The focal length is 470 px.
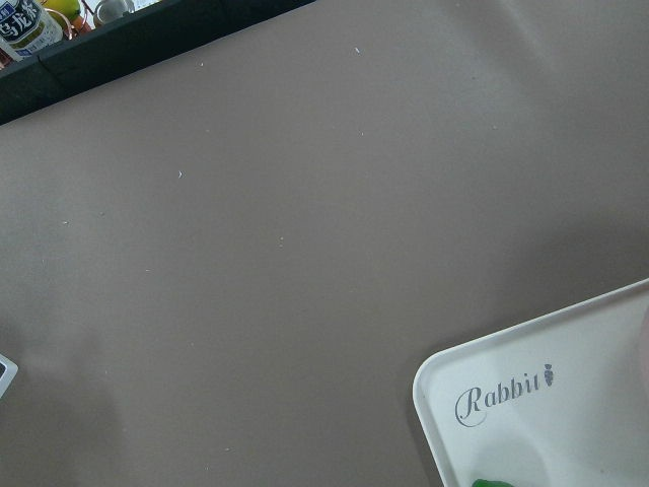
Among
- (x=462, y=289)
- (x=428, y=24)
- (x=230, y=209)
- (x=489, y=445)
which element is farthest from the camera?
(x=428, y=24)

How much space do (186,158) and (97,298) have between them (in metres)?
0.155

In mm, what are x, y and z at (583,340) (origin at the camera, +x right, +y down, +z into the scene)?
(212, 77, 386)

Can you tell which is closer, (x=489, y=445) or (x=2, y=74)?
(x=489, y=445)

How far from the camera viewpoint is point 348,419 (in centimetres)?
38.7

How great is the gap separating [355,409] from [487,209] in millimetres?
209

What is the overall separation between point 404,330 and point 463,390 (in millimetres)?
67

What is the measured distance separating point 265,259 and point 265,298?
36 mm

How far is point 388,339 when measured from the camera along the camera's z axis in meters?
0.401

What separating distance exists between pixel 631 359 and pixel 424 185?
222 millimetres

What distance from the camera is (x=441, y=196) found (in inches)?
16.96

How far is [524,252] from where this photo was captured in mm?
411

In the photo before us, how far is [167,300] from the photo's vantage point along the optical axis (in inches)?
16.79

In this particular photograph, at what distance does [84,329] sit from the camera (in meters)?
0.426

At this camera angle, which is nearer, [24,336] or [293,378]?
[293,378]

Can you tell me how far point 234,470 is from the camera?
38.3 cm

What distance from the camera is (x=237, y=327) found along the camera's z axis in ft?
1.360

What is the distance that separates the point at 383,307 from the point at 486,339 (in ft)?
0.287

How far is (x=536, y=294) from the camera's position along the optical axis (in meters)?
0.400

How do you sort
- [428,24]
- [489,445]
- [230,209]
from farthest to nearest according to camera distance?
[428,24] → [230,209] → [489,445]

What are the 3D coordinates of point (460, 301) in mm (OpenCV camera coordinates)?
(116, 48, 404)

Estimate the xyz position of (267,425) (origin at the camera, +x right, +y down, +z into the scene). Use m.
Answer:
(-0.048, 0.148, 0.390)

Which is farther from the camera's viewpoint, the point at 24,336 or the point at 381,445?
the point at 24,336
